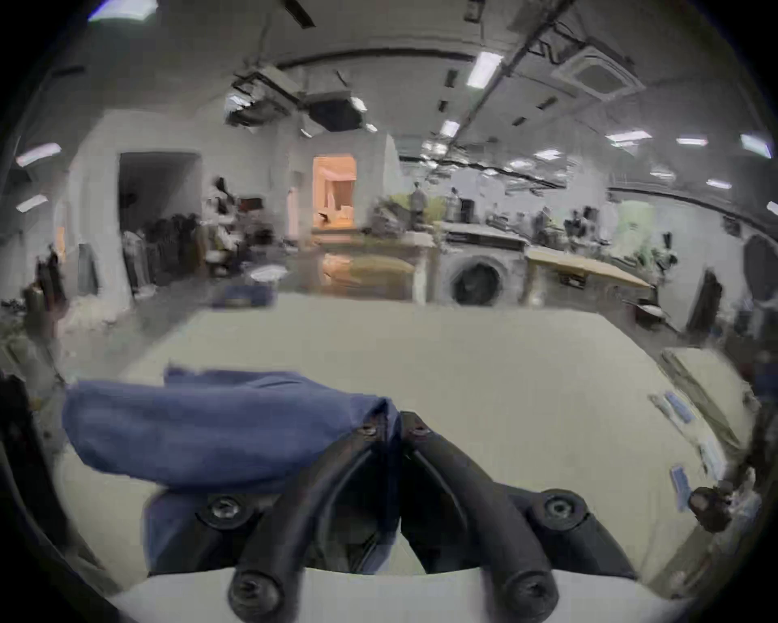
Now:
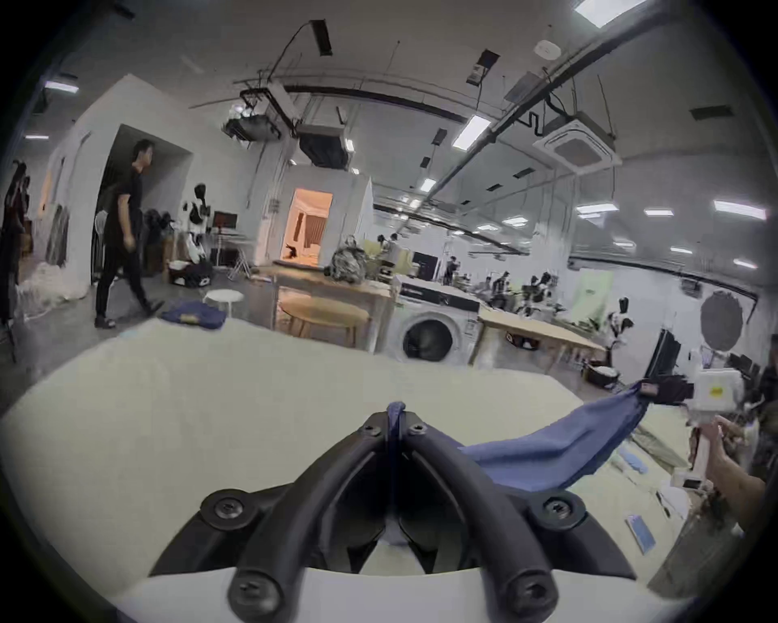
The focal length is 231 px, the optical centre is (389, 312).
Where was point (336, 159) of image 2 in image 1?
[350, 120]
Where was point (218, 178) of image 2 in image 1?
[234, 168]
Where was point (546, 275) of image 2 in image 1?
[587, 209]
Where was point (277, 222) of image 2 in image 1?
[304, 194]
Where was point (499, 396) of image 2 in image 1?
[552, 336]
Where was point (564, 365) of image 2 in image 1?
[613, 301]
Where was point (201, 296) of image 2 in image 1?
[244, 279]
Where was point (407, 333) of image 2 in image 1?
[455, 279]
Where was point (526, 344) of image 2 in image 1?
[574, 282]
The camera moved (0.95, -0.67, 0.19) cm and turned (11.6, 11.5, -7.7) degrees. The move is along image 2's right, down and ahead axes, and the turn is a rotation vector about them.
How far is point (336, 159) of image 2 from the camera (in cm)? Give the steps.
In image 1: (350, 120)
Lens distortion: too large to triangulate
Estimated depth ~ 493.2 cm
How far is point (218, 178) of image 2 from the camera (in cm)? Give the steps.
In image 1: (234, 168)
Lens distortion: too large to triangulate
Estimated depth ~ 368.0 cm
